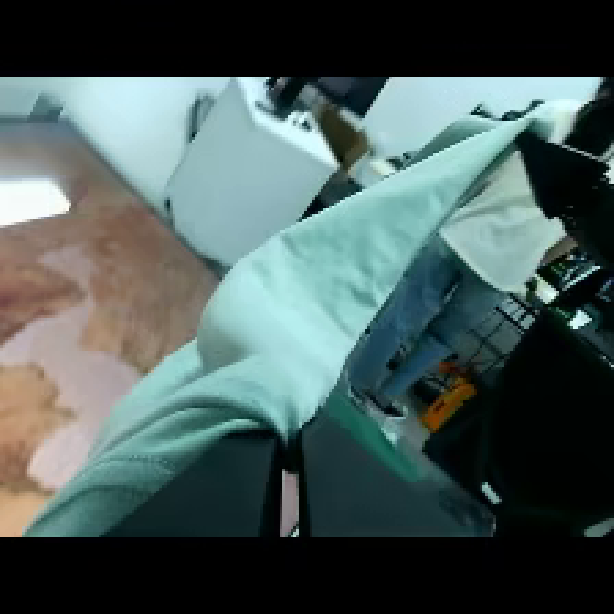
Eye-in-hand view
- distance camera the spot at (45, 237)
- 1.10 metres
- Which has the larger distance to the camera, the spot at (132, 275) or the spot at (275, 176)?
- the spot at (275, 176)
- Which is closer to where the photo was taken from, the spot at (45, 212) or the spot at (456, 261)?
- the spot at (45, 212)
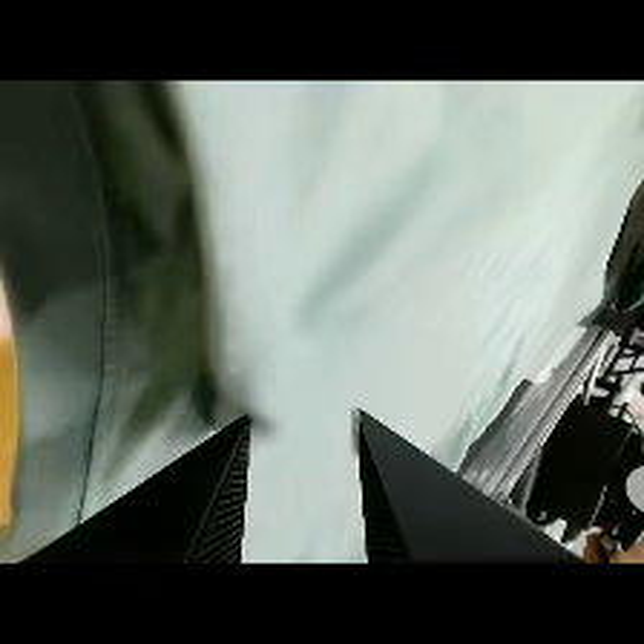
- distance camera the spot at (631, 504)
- 0.75 metres
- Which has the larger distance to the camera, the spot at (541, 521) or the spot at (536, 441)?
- the spot at (541, 521)
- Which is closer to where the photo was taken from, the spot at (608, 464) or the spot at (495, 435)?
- the spot at (495, 435)
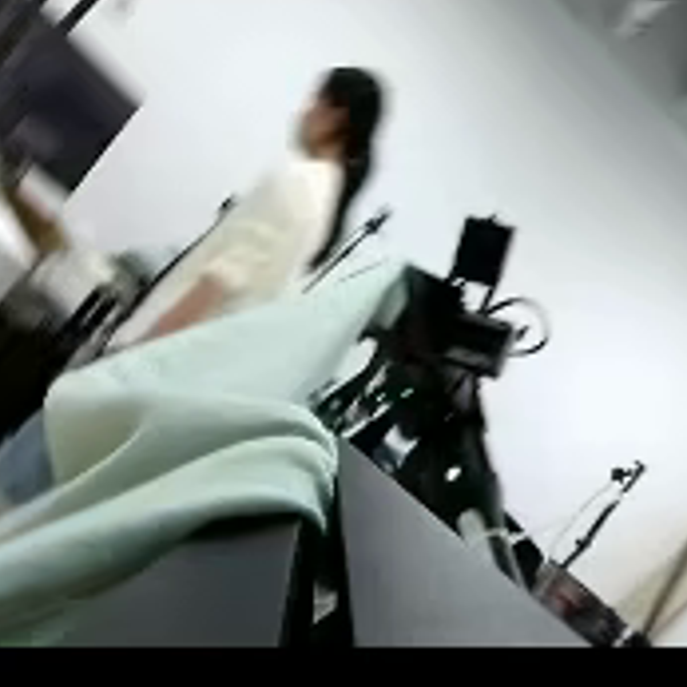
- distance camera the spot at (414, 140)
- 3.66 metres
